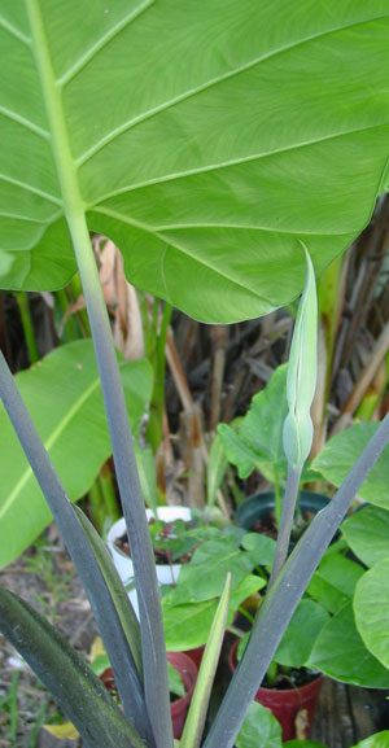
Estimate the physical length of the black plastic pot near (267,507) from the picture.
=> about 0.2 m
More than 0.33 m wide: is that true of the small plant pot near (126,560)? (yes/no)
=> no
